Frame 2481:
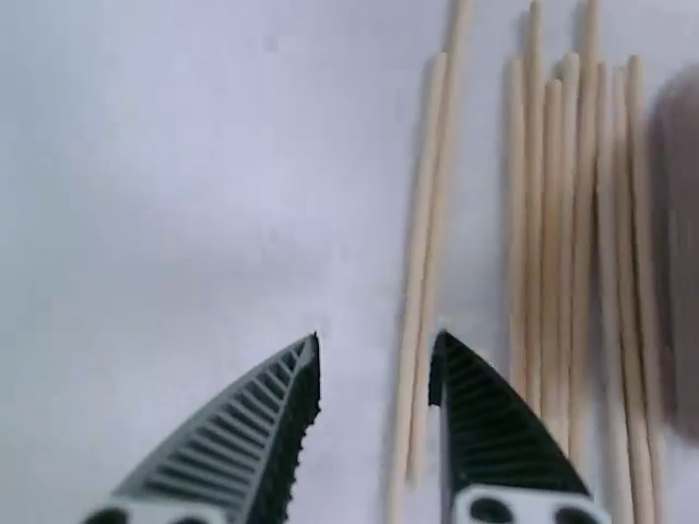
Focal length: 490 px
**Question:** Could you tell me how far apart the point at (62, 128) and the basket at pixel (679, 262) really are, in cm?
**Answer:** 23.5 cm

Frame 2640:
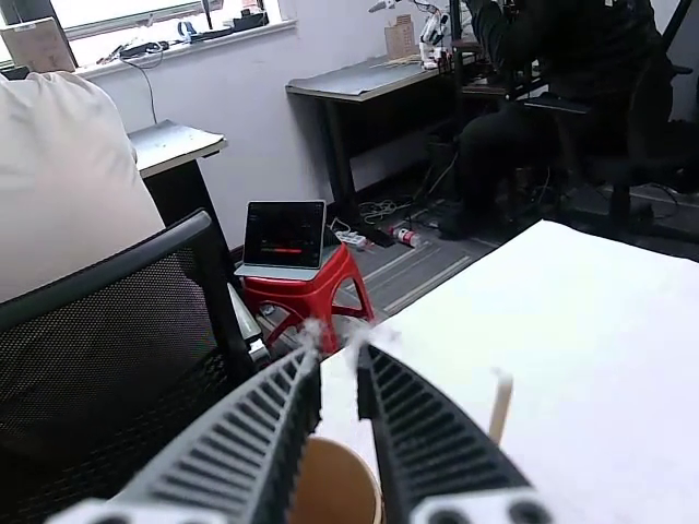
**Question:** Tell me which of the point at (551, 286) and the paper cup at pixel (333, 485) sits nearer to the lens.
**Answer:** the paper cup at pixel (333, 485)

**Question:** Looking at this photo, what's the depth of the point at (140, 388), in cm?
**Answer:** Close to 65.4 cm.

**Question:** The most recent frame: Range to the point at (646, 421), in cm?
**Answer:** Looks like 43.0 cm.

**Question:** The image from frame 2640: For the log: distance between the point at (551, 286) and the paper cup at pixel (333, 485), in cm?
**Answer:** My estimate is 44.5 cm.

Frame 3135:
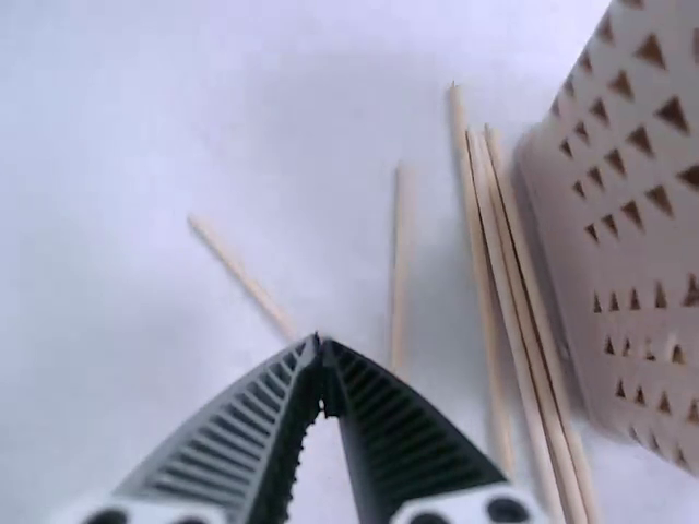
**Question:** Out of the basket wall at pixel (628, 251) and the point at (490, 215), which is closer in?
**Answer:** The basket wall at pixel (628, 251), I think.

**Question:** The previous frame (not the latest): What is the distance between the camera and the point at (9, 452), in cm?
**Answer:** 58.0 cm, roughly.

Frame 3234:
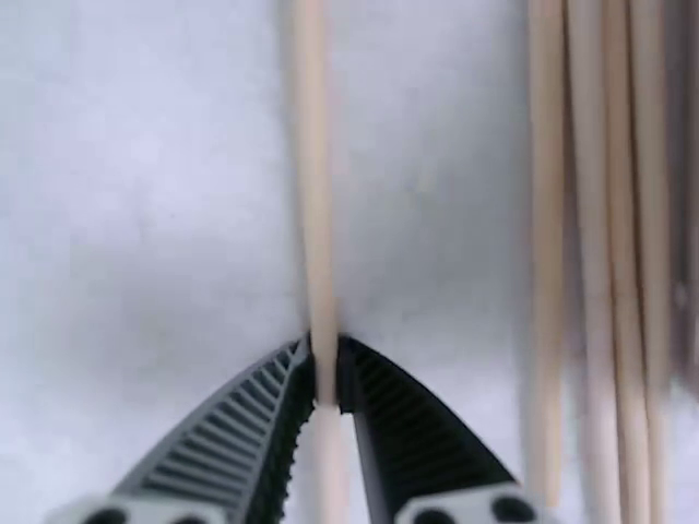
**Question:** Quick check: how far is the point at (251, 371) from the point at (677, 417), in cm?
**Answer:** About 11.2 cm.

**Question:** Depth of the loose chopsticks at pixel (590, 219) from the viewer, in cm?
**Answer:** 10.8 cm from the camera.

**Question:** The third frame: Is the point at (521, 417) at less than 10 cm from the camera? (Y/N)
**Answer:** N

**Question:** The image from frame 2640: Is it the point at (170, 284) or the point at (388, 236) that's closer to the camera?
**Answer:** The point at (170, 284), it seems.

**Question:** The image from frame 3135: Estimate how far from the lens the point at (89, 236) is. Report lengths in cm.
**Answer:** It's roughly 24.6 cm from the lens.

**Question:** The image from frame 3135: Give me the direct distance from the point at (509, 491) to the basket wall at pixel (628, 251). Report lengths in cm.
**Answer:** I'd say 9.4 cm.

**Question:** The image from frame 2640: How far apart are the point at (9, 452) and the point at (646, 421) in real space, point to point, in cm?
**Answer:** I get 68.2 cm.

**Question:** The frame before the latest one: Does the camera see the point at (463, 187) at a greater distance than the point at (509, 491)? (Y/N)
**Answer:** Y

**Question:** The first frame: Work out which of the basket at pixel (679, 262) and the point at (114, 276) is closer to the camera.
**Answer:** The basket at pixel (679, 262), I think.

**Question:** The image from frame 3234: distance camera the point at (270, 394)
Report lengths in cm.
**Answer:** Roughly 10.4 cm.

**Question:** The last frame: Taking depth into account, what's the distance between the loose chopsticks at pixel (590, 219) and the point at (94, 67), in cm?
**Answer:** 11.1 cm or so.

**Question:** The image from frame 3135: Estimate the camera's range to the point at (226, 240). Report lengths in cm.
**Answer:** About 23.5 cm.

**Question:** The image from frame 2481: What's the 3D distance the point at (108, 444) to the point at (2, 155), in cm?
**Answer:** About 12.5 cm apart.

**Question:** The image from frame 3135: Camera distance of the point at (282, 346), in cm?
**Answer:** About 22.4 cm from the camera.

